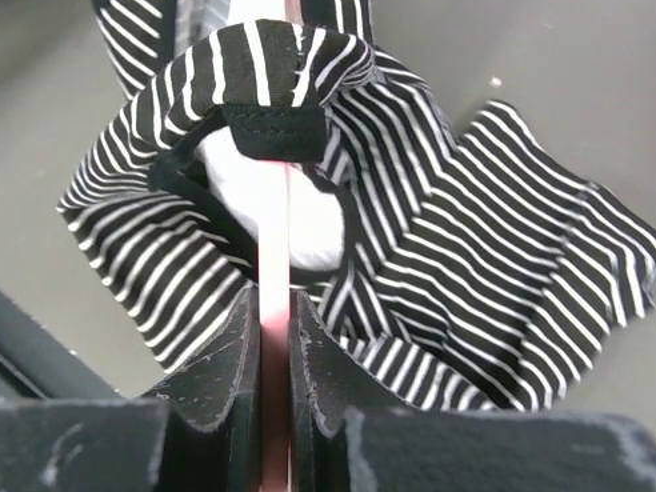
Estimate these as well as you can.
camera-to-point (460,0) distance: 348 millimeters
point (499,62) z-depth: 341 millimeters
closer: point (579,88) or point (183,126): Point (183,126)
